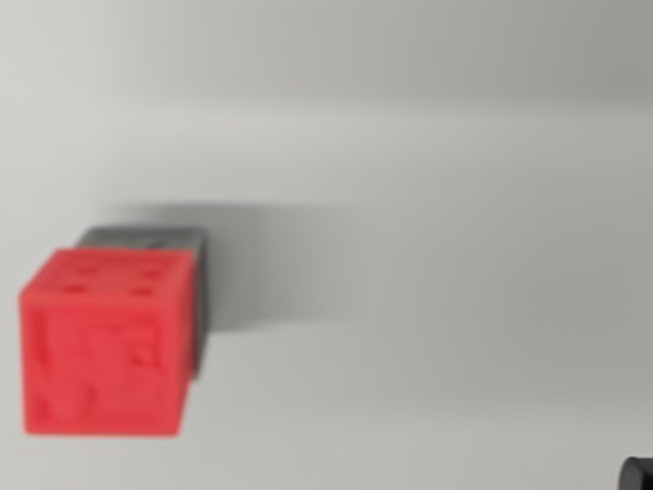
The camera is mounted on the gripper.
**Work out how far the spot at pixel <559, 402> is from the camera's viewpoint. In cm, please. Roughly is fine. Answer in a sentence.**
The estimated depth of the spot at pixel <559, 402> from the camera is 42 cm.

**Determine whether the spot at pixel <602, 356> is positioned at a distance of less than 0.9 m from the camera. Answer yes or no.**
yes

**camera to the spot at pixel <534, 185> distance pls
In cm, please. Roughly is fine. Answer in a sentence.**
The camera is separated from the spot at pixel <534, 185> by 39 cm.

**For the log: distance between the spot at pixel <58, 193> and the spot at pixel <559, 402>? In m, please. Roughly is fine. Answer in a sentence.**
The distance of the spot at pixel <58, 193> from the spot at pixel <559, 402> is about 0.26 m.

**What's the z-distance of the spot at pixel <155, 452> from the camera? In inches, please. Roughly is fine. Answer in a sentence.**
From the lens, the spot at pixel <155, 452> is about 16 in away.

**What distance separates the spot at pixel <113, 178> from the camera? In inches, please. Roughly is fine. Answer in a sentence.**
The camera sees the spot at pixel <113, 178> at a depth of 15 in.

